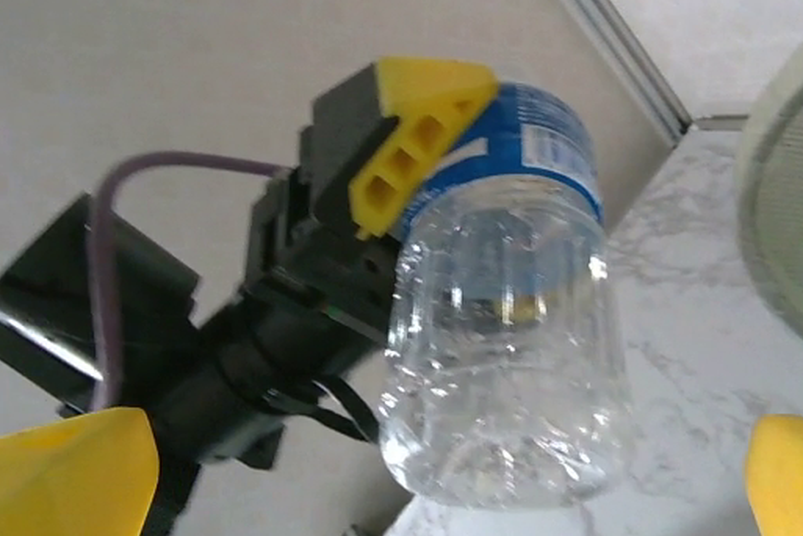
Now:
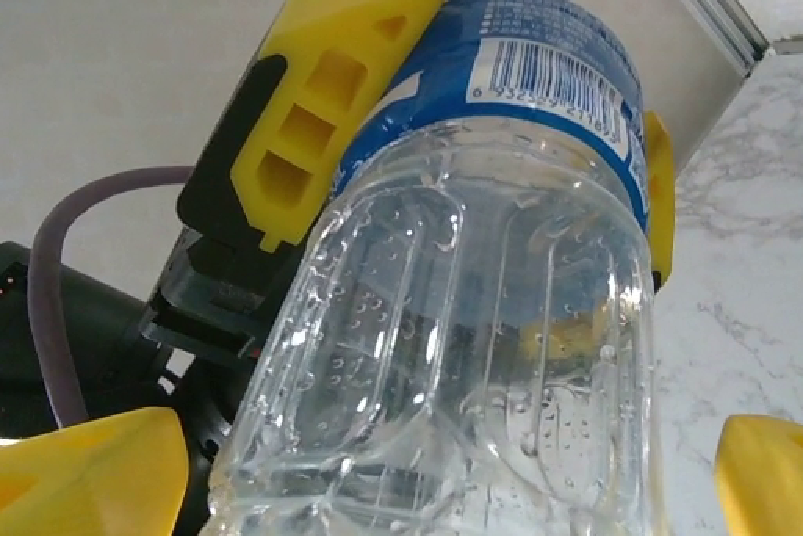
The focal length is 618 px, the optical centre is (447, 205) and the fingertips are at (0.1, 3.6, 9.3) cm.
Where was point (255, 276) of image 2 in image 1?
[347, 255]
